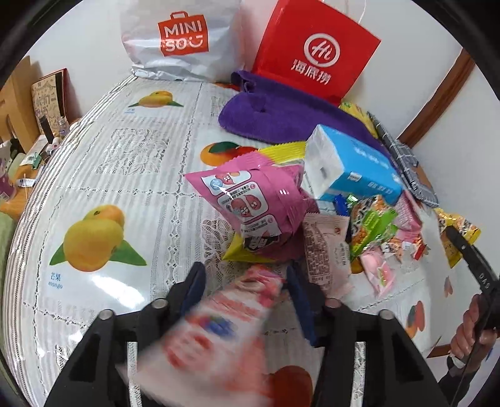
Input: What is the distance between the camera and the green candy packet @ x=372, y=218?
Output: 14.2 cm.
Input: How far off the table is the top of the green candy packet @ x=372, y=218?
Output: 6.3 cm.
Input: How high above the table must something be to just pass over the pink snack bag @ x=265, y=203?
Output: 6.1 cm.
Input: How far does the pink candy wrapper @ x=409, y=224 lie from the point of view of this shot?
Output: 16.9 cm.
